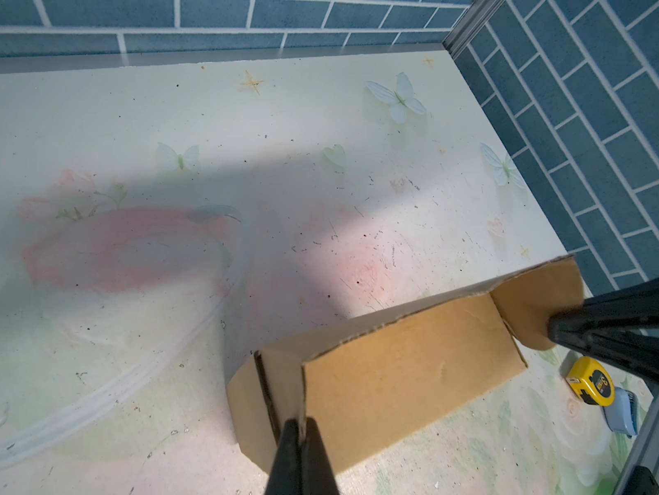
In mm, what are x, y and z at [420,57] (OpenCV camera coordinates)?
(165, -328, 571)

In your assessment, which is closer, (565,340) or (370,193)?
(565,340)

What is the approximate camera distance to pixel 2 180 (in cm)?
20.9

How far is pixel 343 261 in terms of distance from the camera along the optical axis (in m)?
0.337

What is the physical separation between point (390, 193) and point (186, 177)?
0.269m

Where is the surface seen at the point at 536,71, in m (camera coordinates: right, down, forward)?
(0.383, -0.304, 0.599)

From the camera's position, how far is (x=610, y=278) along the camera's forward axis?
598 millimetres

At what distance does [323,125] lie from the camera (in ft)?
1.310

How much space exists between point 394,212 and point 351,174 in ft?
0.257

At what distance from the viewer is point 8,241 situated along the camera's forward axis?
0.196 metres

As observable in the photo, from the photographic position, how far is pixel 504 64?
0.632 m

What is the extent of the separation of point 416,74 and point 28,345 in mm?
638

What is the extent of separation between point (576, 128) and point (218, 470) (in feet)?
2.455

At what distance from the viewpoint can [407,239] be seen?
1.304ft

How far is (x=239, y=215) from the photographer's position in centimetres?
29.5

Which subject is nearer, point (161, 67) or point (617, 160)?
point (161, 67)

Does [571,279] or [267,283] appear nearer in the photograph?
[571,279]
